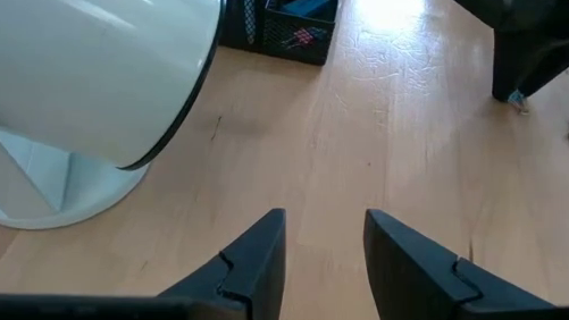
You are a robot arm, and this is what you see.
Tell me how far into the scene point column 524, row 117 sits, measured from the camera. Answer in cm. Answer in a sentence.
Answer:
The photo places point column 524, row 117 at a depth of 29cm.
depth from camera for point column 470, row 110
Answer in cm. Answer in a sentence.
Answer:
Relative to the camera, point column 470, row 110 sits at a depth of 28cm.
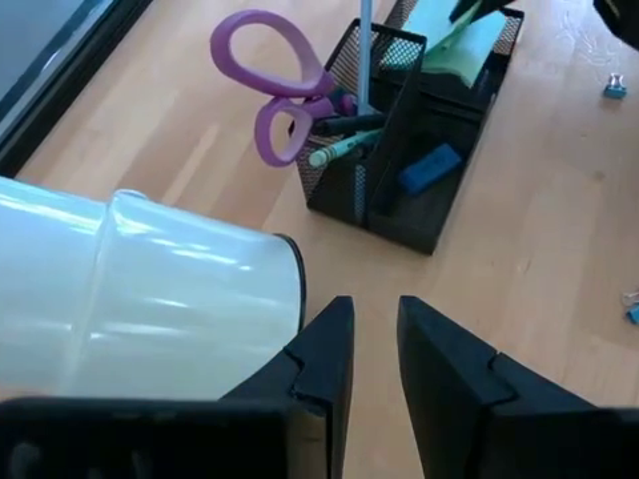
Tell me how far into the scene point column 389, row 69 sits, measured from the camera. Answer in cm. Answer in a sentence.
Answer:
The photo places point column 389, row 69 at a depth of 31cm.
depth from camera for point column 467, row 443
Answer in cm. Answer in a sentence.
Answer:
Relative to the camera, point column 467, row 443 sits at a depth of 6cm.
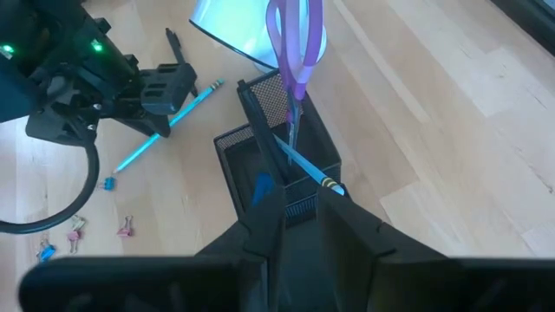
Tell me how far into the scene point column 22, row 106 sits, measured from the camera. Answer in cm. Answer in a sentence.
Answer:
The photo places point column 22, row 106 at a depth of 19cm.
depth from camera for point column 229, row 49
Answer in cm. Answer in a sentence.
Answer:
Relative to the camera, point column 229, row 49 sits at a depth of 40cm.
